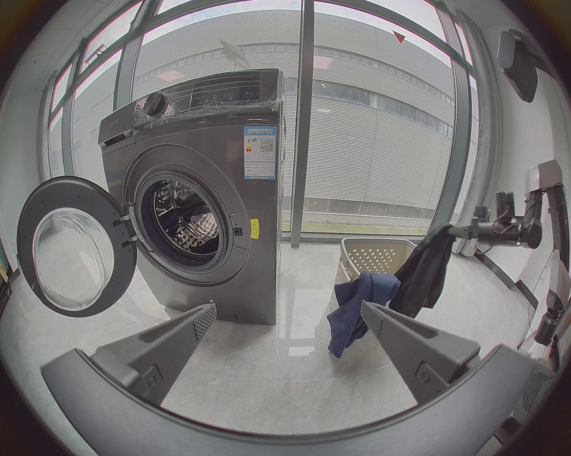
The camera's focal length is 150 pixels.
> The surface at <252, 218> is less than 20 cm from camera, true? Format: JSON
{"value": false}
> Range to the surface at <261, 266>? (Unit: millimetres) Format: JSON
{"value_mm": 430}
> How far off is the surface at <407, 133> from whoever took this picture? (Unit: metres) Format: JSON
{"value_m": 0.893}
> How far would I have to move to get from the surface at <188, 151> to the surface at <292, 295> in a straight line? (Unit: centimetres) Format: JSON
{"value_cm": 75.1}
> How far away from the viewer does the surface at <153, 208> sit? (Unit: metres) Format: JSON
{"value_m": 0.435}
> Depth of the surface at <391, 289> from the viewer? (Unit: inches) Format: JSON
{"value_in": 14.1}
